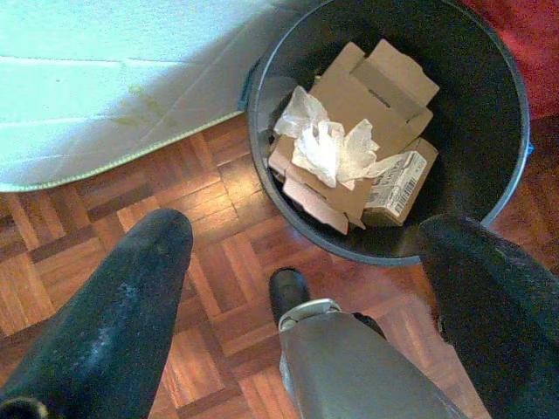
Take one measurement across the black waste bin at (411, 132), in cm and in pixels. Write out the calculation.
True size ≈ 28.4 cm
Opposite edges: (250, 132), (528, 132)
Size in pixels = 528 - 250 = 278 px
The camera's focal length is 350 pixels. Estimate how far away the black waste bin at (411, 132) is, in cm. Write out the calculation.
Depth = focal length × true size / size in pixels = 350 × 28.4 / 278 = 35.8 cm
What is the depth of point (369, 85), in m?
0.457
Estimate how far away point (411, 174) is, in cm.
47.2
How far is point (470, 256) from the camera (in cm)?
7.7
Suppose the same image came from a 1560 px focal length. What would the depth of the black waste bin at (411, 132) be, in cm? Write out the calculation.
Depth = focal length × true size / size in pixels = 1560 × 28.4 / 278 = 159.4 cm
